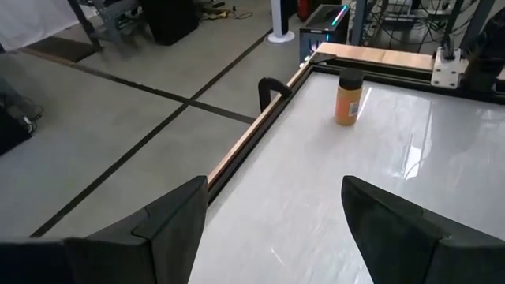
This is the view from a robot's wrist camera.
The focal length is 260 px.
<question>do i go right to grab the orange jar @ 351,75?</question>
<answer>Yes</answer>
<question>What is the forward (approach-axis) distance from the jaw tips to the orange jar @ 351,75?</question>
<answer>~408 mm</answer>
